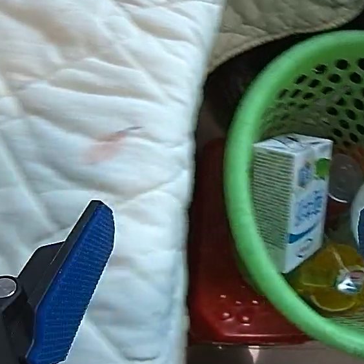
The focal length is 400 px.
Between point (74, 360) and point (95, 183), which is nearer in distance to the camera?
point (74, 360)

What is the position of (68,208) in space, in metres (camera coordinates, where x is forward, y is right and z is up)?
(0.171, -0.050, -0.013)

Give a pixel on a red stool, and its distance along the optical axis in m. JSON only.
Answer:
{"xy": [233, 297], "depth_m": 0.466}

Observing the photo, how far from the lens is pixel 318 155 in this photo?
0.319m

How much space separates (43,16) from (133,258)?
0.136m

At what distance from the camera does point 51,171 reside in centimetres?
17.5

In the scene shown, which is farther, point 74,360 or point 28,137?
point 28,137

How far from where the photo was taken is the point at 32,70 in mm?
189

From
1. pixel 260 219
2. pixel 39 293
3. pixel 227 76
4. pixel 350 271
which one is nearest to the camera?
pixel 39 293

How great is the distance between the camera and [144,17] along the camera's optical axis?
0.202 meters

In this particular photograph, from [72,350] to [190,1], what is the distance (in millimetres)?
192

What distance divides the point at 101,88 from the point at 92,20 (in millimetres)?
42

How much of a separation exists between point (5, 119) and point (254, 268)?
164mm

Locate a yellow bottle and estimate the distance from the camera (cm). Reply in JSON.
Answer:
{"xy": [335, 280], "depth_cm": 37.0}

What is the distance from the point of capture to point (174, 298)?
18.7 centimetres

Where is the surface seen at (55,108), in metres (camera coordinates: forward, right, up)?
(0.185, -0.062, 0.033)

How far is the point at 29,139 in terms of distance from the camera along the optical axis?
179 millimetres

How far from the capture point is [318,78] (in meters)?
0.324

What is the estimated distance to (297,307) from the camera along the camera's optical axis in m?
0.230
